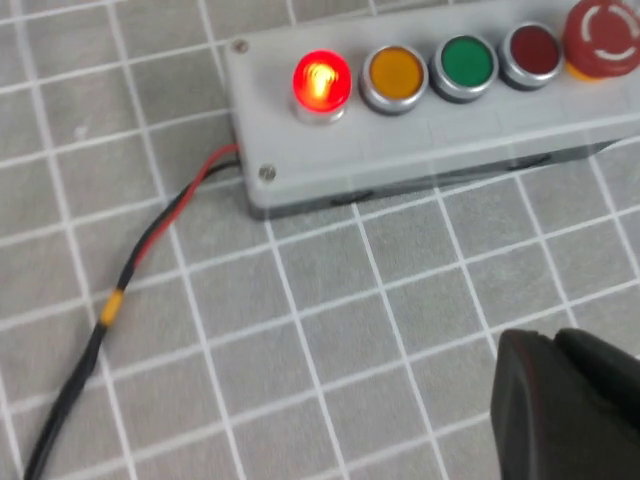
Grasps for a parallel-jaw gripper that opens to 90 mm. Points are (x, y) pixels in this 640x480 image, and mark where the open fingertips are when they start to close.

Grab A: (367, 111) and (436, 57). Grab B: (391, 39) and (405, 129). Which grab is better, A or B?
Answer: B

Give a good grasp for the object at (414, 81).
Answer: [[392, 24], [392, 146]]

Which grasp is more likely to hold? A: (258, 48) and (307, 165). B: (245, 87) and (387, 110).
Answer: B

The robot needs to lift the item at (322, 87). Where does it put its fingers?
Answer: [[266, 80], [369, 110]]

